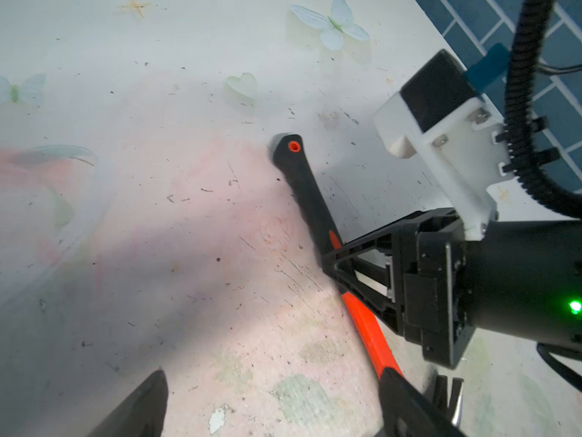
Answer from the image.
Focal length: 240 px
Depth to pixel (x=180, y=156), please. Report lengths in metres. I'd estimate 0.210 metres.
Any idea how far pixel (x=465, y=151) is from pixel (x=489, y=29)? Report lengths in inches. 18.1 inches or so.
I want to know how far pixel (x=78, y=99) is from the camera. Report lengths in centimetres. Pixel (x=78, y=99) sits about 19.7 centimetres away.
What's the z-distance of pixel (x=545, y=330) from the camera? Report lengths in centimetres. Its depth is about 11.2 centimetres.
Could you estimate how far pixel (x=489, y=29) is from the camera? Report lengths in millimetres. Roughly 441 millimetres from the viewpoint.
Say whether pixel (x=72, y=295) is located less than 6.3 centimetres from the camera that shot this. No.
